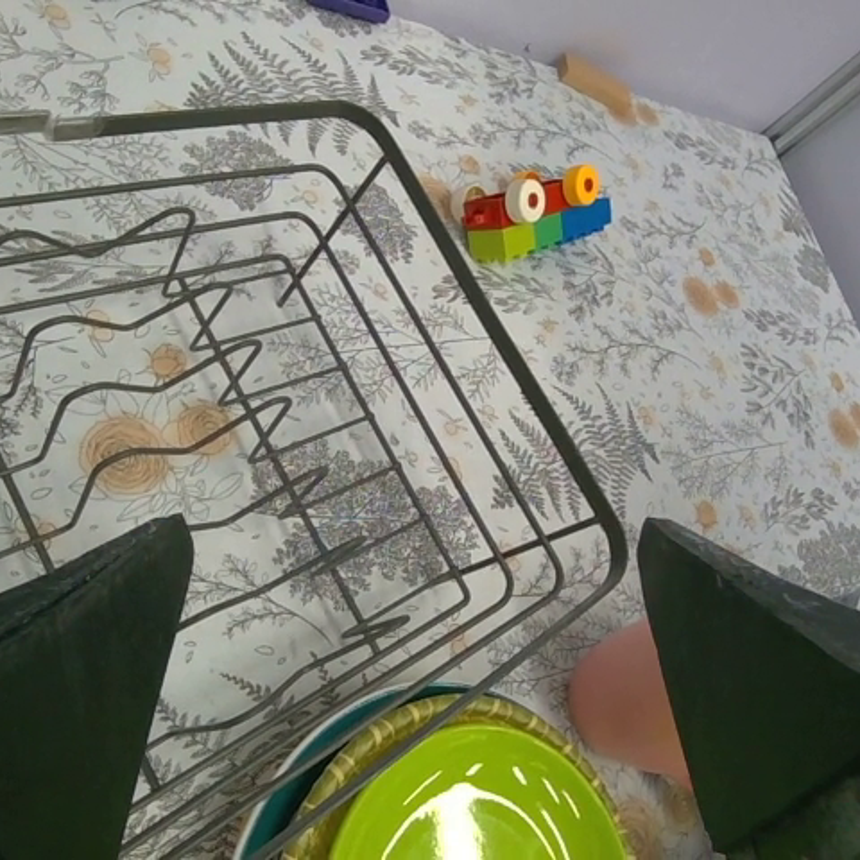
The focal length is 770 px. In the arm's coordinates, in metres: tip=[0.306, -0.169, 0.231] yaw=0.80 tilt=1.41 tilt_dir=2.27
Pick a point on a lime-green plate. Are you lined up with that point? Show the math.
Lime-green plate: pixel (481, 796)
Spot straight below the gripper: (151, 708)
Error right in the picture ~ 0.134 m
Error up in the picture ~ -0.030 m
Picture right, in the arm's axes = (cos(yaw), sin(yaw)) = (cos(0.80), sin(0.80)) = (0.697, 0.717)
Picture up, in the arm's axes = (-sin(yaw), cos(yaw)) = (-0.717, 0.697)
Move = error right * picture right + error up * picture up = 0.134 * (0.697, 0.717) + (-0.030) * (-0.717, 0.697) = (0.115, 0.075) m
Target = tip + move = (0.306, -0.169) + (0.115, 0.075) = (0.421, -0.094) m
Length of the move = sqrt(0.115**2 + 0.075**2) = 0.137 m
Lined up (within 0.02 m)? 0.137 >= 0.02, so no
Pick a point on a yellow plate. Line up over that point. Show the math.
Yellow plate: pixel (391, 730)
Spot straight below the gripper: (151, 708)
Error right in the picture ~ 0.090 m
Error up in the picture ~ -0.007 m
Picture right, in the arm's axes = (cos(yaw), sin(yaw)) = (cos(0.80), sin(0.80)) = (0.697, 0.717)
Picture up, in the arm's axes = (-sin(yaw), cos(yaw)) = (-0.717, 0.697)
Move = error right * picture right + error up * picture up = 0.090 * (0.697, 0.717) + (-0.007) * (-0.717, 0.697) = (0.068, 0.060) m
Target = tip + move = (0.306, -0.169) + (0.068, 0.060) = (0.374, -0.109) m
Length of the move = sqrt(0.068**2 + 0.060**2) = 0.091 m
Lined up before the move (within 0.02 m)? 0.091 >= 0.02, so no
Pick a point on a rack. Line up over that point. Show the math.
Rack: pixel (301, 332)
Spot straight below the gripper: (151, 708)
Error right in the picture ~ 0.048 m
Error up in the picture ~ 0.206 m
Picture right, in the arm's axes = (cos(yaw), sin(yaw)) = (cos(0.80), sin(0.80)) = (0.697, 0.717)
Picture up, in the arm's axes = (-sin(yaw), cos(yaw)) = (-0.717, 0.697)
Move = error right * picture right + error up * picture up = 0.048 * (0.697, 0.717) + 0.206 * (-0.717, 0.697) = (-0.114, 0.178) m
Target = tip + move = (0.306, -0.169) + (-0.114, 0.178) = (0.192, 0.009) m
Length of the move = sqrt((-0.114)**2 + 0.178**2) = 0.211 m
Lined up before the move (within 0.02 m)? 0.211 >= 0.02, so no
